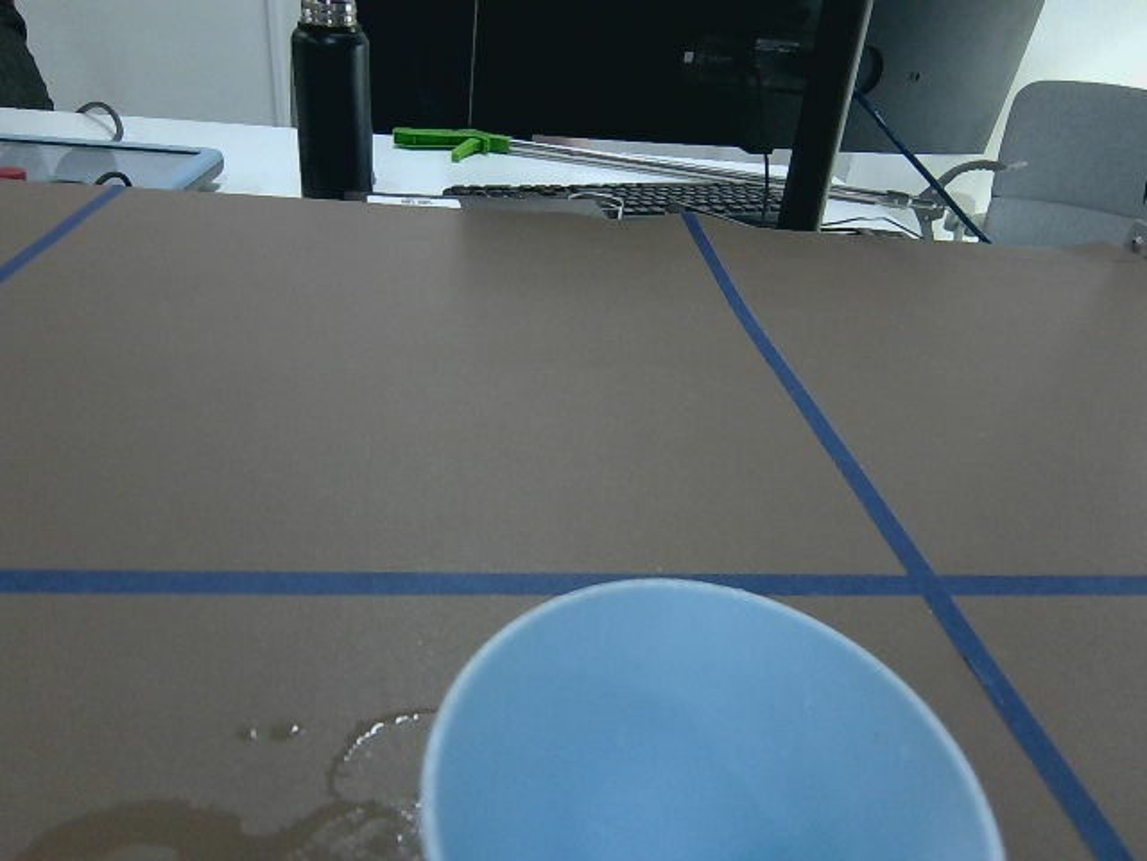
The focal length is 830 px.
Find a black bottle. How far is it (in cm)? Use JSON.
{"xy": [328, 43], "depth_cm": 73.9}
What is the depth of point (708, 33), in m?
0.676
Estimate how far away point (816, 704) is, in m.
0.145
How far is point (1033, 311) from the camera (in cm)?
52.8
